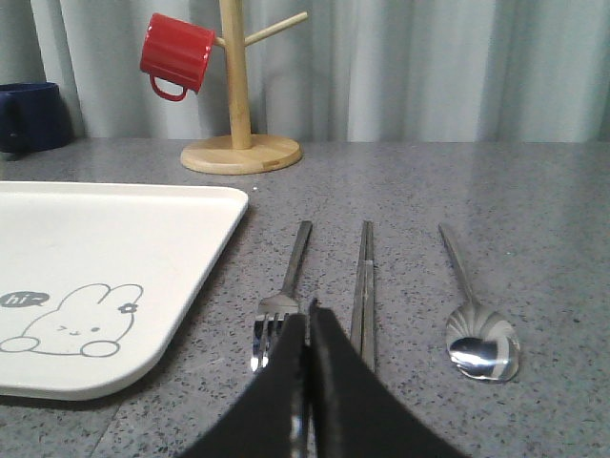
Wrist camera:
### How far is the spoon displaced sideways from the gripper fingers?
9.1 cm to the right

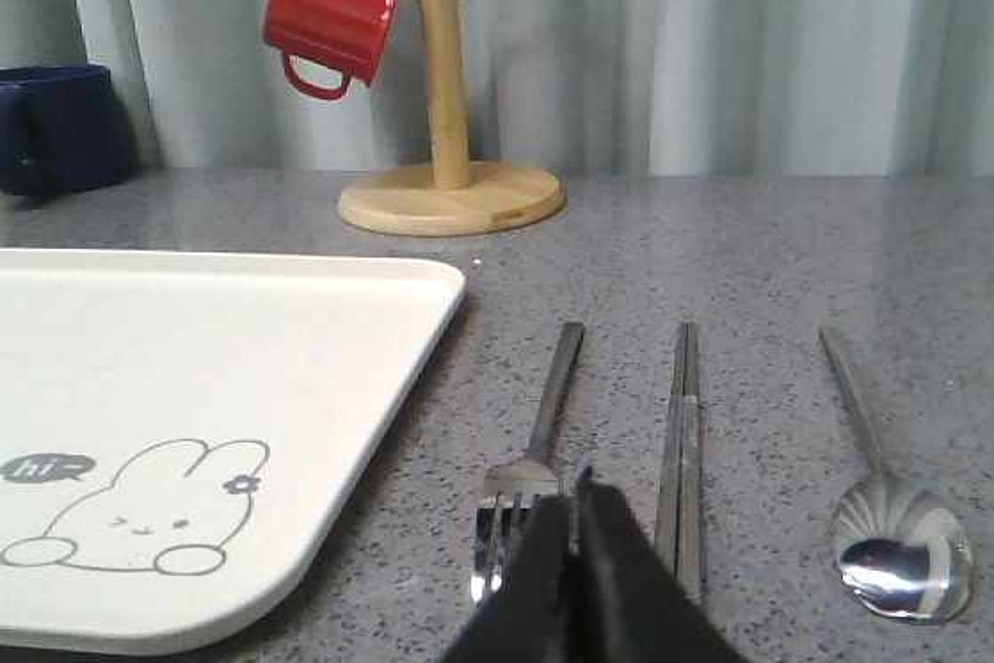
### How far is the spoon displaced sideways from the gripper fingers?
9.2 cm to the right

